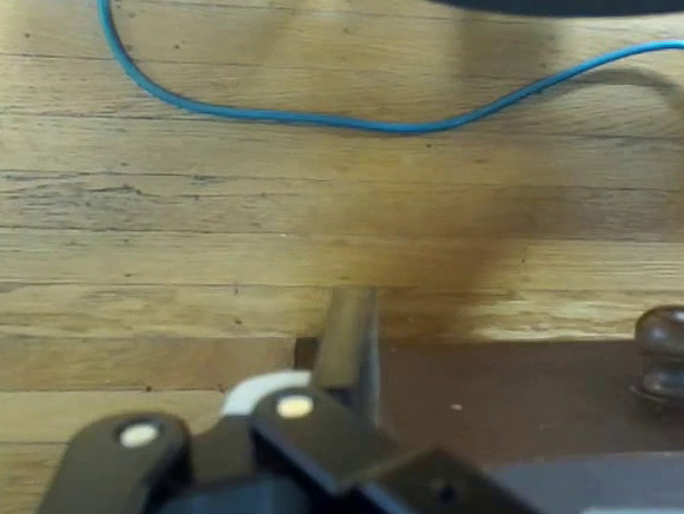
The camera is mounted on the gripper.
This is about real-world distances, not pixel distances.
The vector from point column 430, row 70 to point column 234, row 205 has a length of 23cm.
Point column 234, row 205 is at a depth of 84cm.
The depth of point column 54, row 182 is 84cm.
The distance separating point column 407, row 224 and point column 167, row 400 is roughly 29cm.
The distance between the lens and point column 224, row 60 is 81cm.
